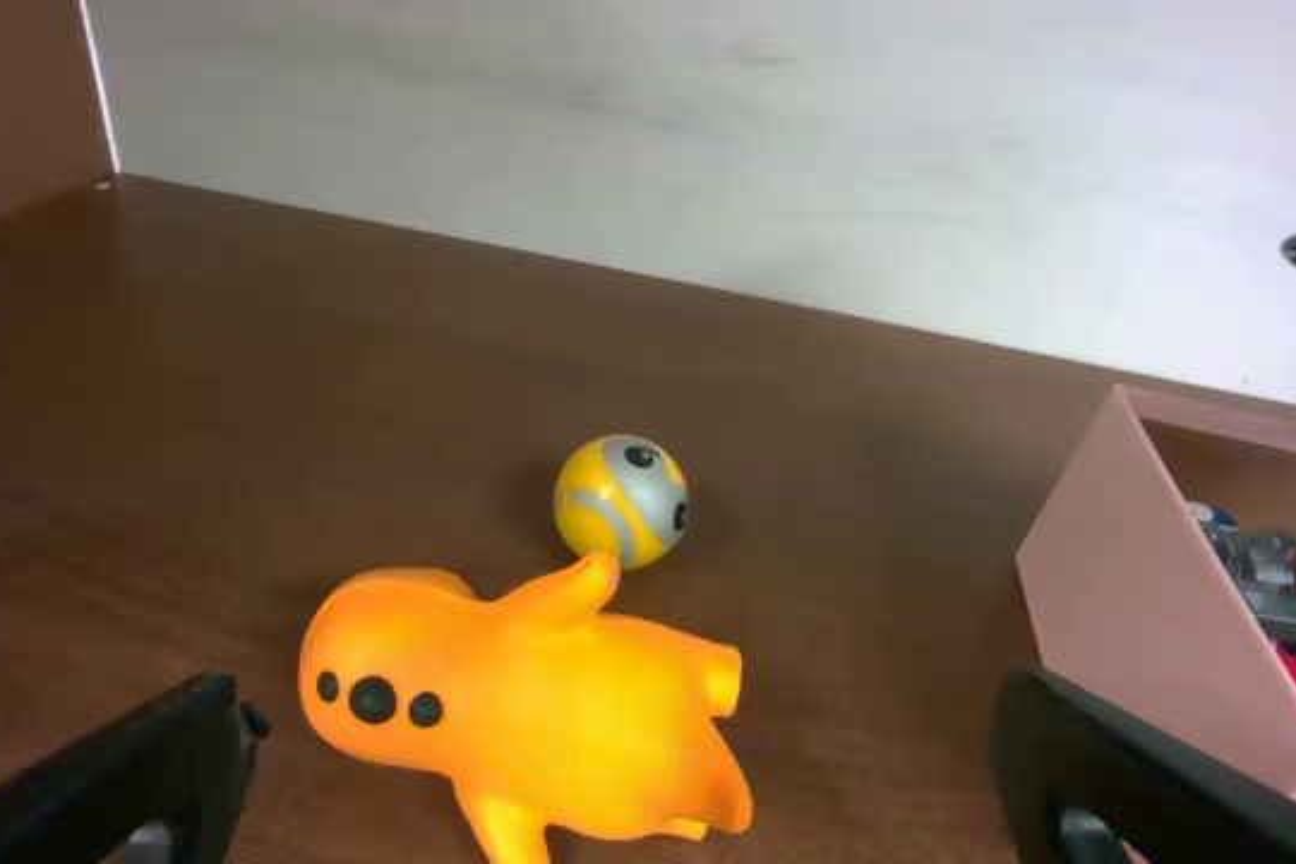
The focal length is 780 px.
Prompt: If this image loads line by line from the top down, which of the orange toy animal or the ball appears on screen first?
Response: The ball.

Prompt: A graduated filter darkens the photo progressively toward its bottom edge. Which of the ball or the orange toy animal gets darkened more?
Response: The orange toy animal.

